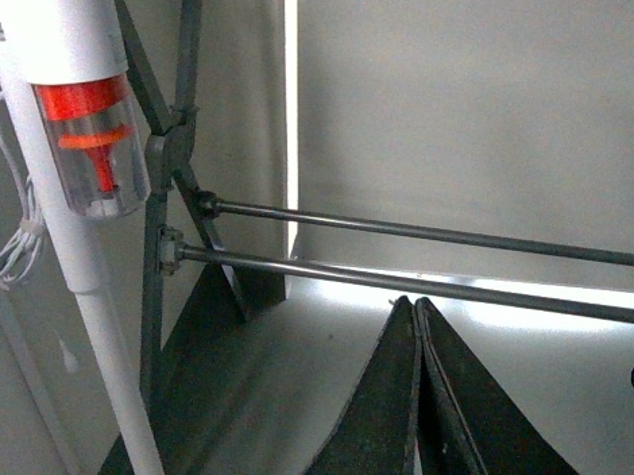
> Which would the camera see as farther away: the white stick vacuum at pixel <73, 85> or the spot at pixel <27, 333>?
The spot at pixel <27, 333>.
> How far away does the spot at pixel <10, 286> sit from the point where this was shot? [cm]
About 63.6 cm from the camera.
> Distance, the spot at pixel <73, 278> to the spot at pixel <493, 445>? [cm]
About 64.1 cm apart.
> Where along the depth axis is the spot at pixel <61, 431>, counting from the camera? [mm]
909 mm, roughly.
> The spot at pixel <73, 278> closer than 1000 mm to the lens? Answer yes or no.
Yes.
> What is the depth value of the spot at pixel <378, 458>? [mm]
64 mm from the camera.
